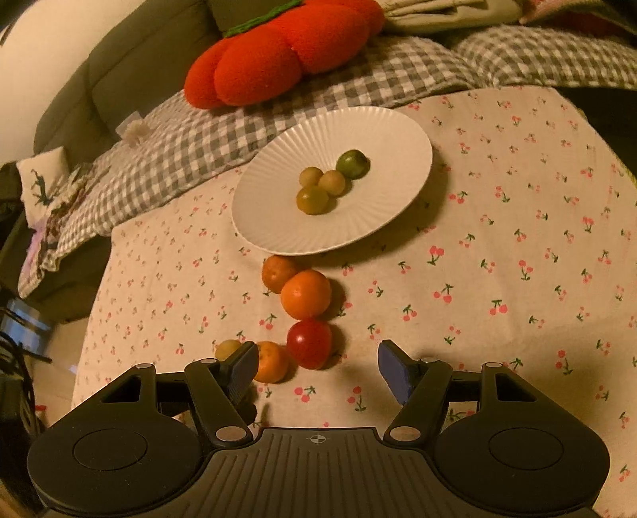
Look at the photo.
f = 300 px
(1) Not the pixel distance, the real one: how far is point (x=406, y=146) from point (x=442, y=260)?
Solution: It comes to 12.4cm.
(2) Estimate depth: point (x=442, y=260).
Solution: Looks like 22.5cm.
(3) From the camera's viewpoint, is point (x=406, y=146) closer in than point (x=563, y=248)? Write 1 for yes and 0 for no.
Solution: 0
